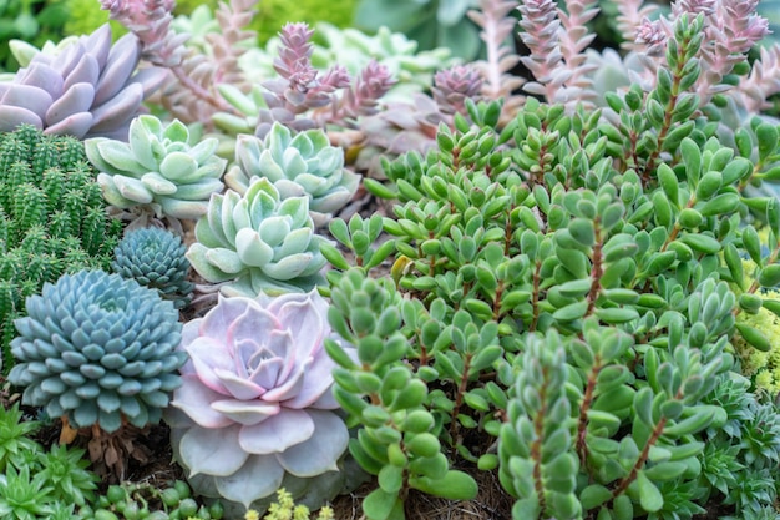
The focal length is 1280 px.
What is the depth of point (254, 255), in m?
0.978
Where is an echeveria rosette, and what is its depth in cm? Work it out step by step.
Pixel: (258, 400)
Edges: (253, 505), (261, 296)
Size in the image = √((261 - 253)² + (505 - 296)²) = 209 px
Actual size ≈ 14.8 cm
Depth = focal length · actual size / size in the image = 1280 · 14.8 / 209 = 90.6 cm
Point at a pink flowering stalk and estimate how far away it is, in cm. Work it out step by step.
Pixel: (298, 82)
Edges: (285, 125), (313, 30)
Size in the image = √((313 - 285)² + (125 - 30)²) = 99 px
Actual size ≈ 8.6 cm
Depth = focal length · actual size / size in the image = 1280 · 8.6 / 99 = 111.2 cm
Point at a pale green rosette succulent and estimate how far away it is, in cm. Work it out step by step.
Pixel: (258, 242)
Edges: (196, 233), (322, 255)
Size in the image = √((322 - 196)² + (255 - 233)²) = 128 px
Actual size ≈ 9.9 cm
Depth = focal length · actual size / size in the image = 1280 · 9.9 / 128 = 99.0 cm
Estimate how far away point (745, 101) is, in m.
1.221
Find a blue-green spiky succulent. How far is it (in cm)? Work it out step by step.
Pixel: (97, 351)
Edges: (15, 338), (181, 364)
Size in the image = √((181 - 15)² + (364 - 338)²) = 168 px
Actual size ≈ 11.4 cm
Depth = focal length · actual size / size in the image = 1280 · 11.4 / 168 = 86.9 cm
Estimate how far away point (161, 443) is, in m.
0.970
